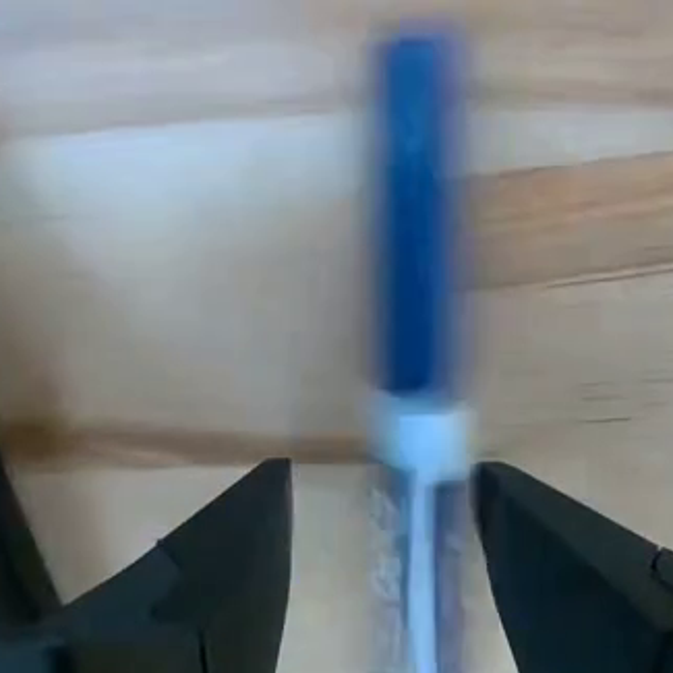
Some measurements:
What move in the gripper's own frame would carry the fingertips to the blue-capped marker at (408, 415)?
Right 1 mm, up 13 mm, forward 3 mm.
